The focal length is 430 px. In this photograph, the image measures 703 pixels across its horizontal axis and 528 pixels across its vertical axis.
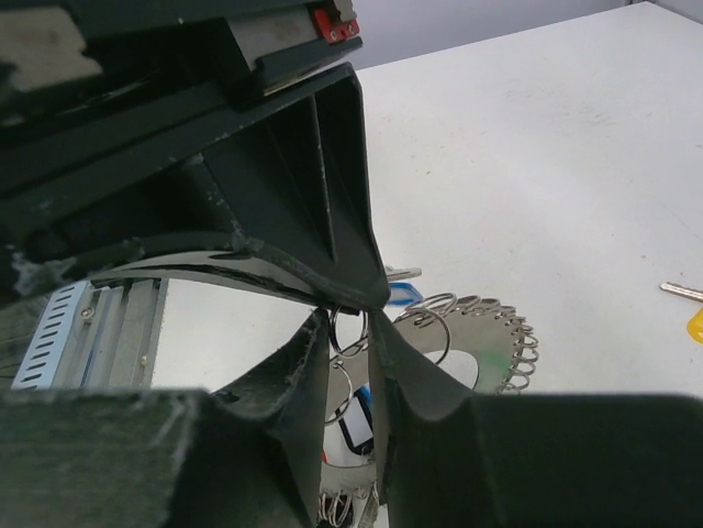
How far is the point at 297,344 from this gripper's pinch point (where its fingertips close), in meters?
0.044

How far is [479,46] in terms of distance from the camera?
2.060 ft

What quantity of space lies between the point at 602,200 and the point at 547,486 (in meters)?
0.413

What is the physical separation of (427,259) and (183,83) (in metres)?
0.303

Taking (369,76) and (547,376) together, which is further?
(369,76)

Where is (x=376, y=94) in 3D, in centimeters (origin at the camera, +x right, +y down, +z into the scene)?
(3.2, -23.7, 58.4)

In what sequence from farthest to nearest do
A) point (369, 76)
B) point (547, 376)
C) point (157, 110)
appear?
point (369, 76) → point (547, 376) → point (157, 110)

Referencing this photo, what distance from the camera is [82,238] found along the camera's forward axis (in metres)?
0.063

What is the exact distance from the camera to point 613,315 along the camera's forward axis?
0.302m

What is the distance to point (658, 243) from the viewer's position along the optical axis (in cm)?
33.7

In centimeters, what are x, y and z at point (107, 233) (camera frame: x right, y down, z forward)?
(-3.9, -0.5, 6.8)

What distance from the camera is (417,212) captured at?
409mm

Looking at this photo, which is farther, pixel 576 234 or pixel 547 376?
pixel 576 234

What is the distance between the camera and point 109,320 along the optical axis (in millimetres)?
387

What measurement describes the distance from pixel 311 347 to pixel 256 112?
2.16 inches

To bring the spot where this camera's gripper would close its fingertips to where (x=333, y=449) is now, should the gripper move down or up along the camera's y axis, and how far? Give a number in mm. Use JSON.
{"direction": "down", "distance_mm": 99}

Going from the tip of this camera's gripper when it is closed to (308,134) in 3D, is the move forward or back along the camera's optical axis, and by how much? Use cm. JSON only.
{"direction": "back", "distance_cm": 4.2}

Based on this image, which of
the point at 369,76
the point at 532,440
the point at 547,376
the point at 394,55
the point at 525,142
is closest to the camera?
the point at 532,440

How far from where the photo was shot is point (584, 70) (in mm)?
532

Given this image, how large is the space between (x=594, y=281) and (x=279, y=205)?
0.974 ft

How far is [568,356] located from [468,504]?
0.951ft

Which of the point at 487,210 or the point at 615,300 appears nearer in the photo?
the point at 615,300

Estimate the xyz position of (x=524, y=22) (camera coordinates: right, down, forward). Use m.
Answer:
(0.276, -0.393, 0.682)

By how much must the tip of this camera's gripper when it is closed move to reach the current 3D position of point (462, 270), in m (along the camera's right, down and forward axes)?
(0.092, -0.015, 0.203)

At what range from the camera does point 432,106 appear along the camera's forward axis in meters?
0.536

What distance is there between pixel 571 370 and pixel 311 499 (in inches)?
10.07

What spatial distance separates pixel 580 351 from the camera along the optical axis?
0.947 feet
